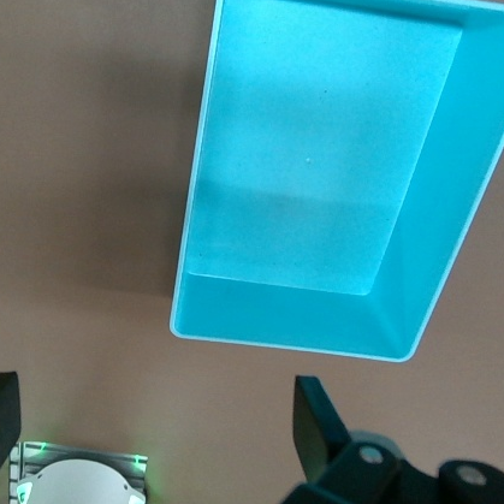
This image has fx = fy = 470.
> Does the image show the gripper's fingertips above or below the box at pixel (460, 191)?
Below.
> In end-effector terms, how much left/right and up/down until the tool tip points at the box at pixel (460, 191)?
Right by 0.248 m; up by 0.055 m.
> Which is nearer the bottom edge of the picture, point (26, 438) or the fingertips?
Point (26, 438).
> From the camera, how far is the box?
0.404 m.
